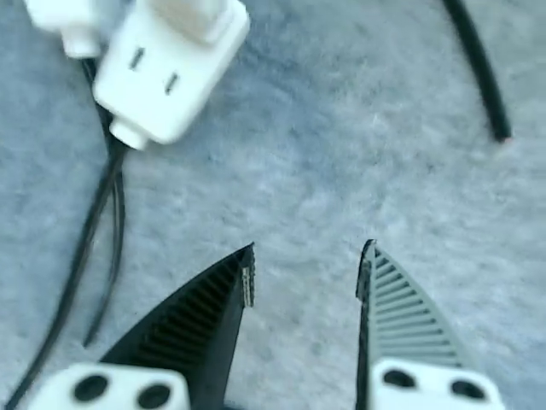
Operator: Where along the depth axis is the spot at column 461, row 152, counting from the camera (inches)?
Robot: About 5.8 inches
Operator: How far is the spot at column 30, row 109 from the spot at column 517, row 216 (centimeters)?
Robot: About 19.6 centimeters
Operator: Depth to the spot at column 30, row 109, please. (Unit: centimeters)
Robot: About 15.4 centimeters
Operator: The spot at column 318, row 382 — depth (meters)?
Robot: About 0.167 meters
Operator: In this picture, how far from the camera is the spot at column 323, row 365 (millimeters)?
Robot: About 166 millimeters
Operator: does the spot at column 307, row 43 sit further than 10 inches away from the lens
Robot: No
